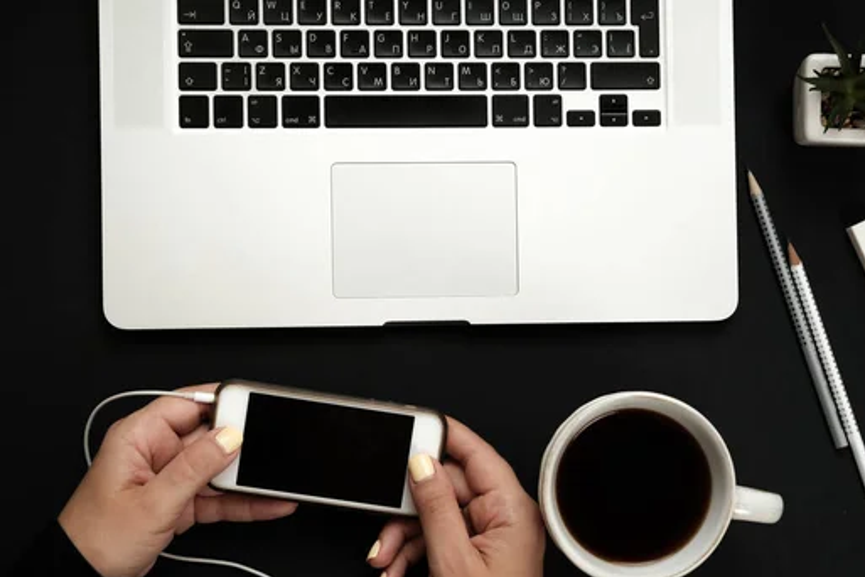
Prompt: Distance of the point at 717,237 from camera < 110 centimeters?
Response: yes

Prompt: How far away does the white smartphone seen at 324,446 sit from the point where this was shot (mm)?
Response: Maybe 642 millimeters.

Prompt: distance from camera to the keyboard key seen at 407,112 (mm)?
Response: Approximately 656 millimeters.

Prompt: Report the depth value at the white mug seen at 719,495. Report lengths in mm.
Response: Around 620 millimeters.

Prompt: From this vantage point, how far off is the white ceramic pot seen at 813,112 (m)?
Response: Roughly 0.68 meters.

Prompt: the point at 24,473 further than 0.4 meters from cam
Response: yes

